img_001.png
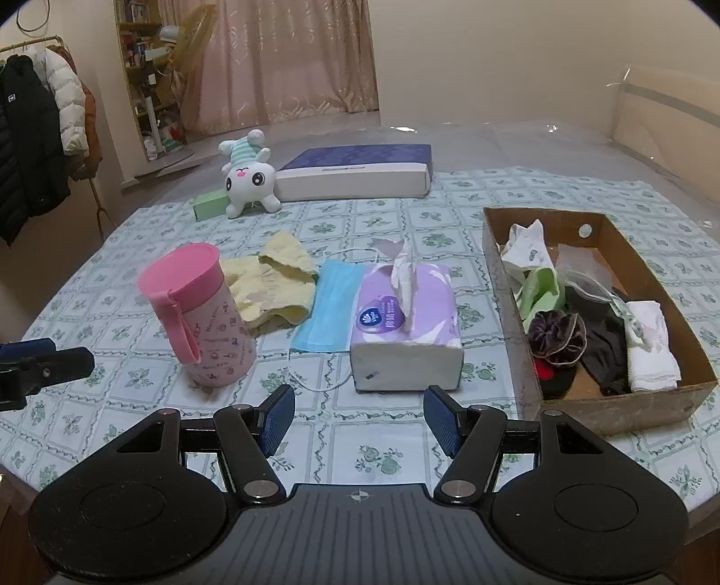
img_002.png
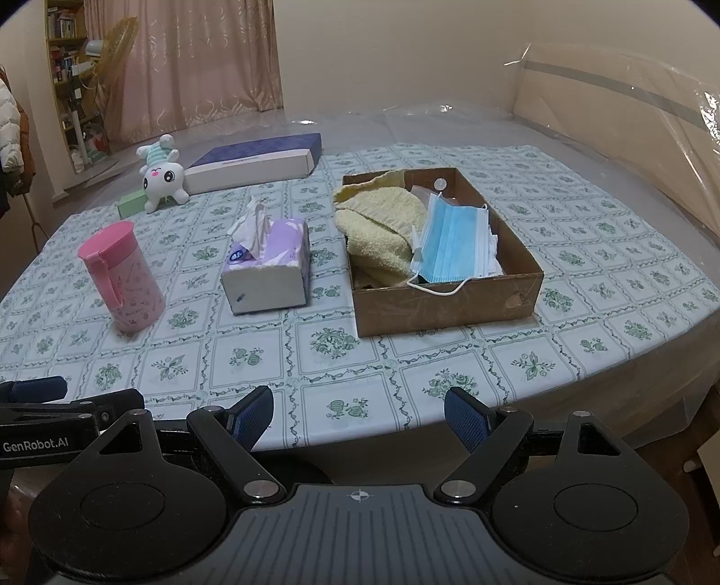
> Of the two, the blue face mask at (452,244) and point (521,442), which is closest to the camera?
Point (521,442).
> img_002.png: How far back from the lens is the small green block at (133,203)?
~73.2 cm.
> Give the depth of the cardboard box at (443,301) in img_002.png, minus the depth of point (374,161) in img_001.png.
-35.6 cm.
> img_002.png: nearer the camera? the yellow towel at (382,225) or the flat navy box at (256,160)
The yellow towel.
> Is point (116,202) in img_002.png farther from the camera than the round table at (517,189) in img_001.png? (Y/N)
Y.
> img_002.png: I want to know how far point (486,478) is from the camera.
~6.3 cm.
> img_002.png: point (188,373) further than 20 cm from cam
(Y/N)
Y.
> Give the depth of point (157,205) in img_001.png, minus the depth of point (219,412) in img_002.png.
76.8 cm.
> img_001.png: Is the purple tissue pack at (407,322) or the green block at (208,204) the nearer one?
The purple tissue pack.
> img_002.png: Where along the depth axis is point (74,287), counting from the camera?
~50.9 cm.
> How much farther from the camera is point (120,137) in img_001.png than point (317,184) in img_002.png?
67.1 cm.
